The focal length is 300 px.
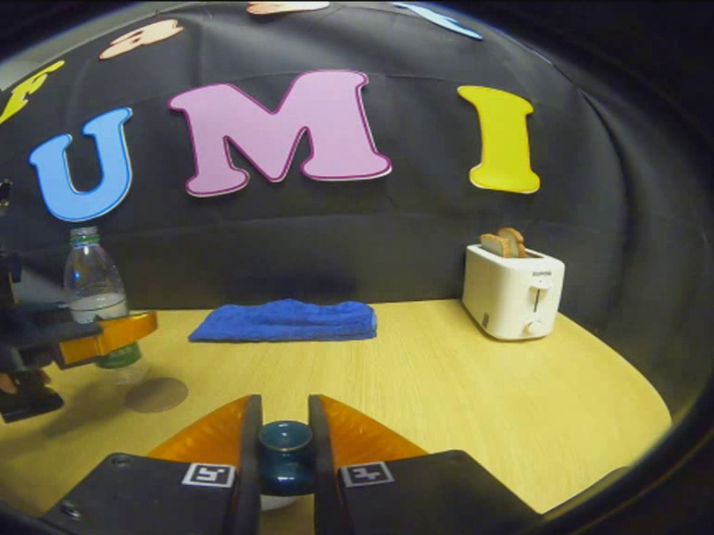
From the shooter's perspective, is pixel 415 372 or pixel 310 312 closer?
pixel 415 372

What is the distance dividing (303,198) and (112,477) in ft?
1.82

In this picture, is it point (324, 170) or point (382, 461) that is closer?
point (382, 461)

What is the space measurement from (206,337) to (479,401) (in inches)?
19.01

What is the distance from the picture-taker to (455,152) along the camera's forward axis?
1.766 feet

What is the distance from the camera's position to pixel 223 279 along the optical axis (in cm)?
59.8

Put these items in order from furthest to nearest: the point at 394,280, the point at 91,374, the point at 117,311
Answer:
the point at 394,280 → the point at 91,374 → the point at 117,311

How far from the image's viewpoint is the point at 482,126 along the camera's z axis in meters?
0.52

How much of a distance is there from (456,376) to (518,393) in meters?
0.10

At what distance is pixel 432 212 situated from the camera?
586 mm

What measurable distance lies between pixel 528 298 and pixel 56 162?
103.8 centimetres

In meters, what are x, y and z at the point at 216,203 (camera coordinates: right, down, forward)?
(-0.270, -0.151, 0.527)

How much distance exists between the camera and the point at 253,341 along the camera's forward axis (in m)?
0.51

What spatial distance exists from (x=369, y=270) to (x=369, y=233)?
9.1 centimetres

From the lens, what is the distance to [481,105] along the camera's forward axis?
0.49m

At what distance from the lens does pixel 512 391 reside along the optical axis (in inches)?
13.22

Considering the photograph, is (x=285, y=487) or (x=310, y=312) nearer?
(x=285, y=487)

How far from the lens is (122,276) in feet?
1.82

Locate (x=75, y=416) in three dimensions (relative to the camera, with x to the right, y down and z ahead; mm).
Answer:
(-379, 236, 219)

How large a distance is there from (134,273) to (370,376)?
594 mm

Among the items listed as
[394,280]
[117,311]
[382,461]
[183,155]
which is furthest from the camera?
[394,280]

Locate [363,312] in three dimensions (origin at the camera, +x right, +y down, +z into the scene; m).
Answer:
(0.014, 0.096, 0.559)

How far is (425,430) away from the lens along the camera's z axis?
0.936ft
